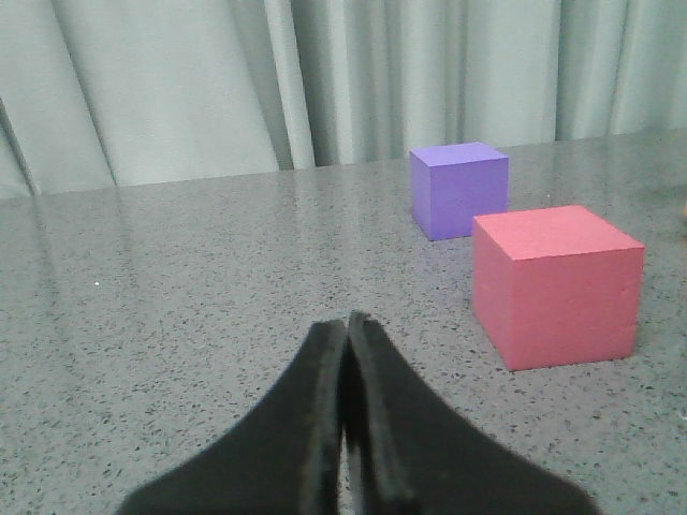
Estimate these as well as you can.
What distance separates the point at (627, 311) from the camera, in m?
0.243 meters from the camera.
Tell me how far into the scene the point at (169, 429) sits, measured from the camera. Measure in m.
0.234 meters from the camera.
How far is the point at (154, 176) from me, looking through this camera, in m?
Maybe 0.641 meters.
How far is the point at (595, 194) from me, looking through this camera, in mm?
It's about 471 millimeters away.
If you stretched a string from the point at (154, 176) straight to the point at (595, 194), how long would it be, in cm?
48.6 centimeters or so.
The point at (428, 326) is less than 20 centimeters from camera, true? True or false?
False
